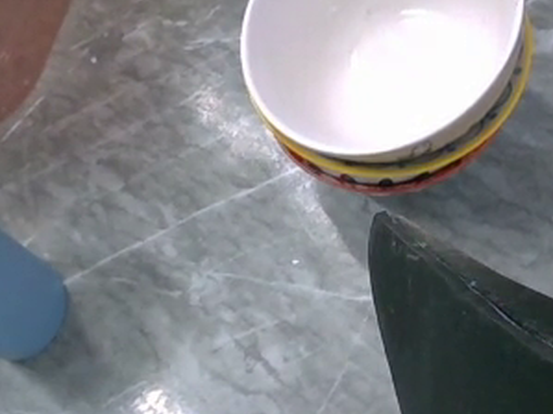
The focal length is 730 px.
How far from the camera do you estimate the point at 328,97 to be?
1.116 feet

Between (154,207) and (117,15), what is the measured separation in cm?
14.9

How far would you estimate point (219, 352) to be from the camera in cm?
39.1

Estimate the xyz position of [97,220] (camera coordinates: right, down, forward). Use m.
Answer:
(-0.110, 0.009, 0.437)

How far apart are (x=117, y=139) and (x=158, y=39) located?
0.241 feet

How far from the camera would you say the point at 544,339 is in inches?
3.47

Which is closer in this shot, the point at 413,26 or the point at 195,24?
the point at 413,26

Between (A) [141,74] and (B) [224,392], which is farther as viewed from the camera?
(A) [141,74]

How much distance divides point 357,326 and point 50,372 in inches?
6.93

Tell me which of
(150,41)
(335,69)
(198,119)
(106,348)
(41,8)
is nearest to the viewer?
(335,69)

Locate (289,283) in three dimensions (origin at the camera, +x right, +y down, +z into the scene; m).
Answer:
(0.006, 0.040, 0.393)

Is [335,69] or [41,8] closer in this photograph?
[335,69]

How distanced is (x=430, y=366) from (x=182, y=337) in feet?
0.963

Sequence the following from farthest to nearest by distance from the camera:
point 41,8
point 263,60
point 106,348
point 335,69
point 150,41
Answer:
point 41,8 > point 150,41 > point 106,348 > point 335,69 > point 263,60

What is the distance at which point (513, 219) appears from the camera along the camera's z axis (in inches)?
14.73

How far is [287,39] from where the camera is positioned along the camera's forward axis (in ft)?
1.089

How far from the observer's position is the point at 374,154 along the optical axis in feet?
0.933

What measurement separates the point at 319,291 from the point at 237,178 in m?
0.081

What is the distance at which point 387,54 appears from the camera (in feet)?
1.136

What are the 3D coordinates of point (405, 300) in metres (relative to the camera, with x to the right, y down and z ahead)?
(0.022, 0.016, 0.131)

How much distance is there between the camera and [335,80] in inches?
13.64

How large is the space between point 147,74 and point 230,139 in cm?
7.9

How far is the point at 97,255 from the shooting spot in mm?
429
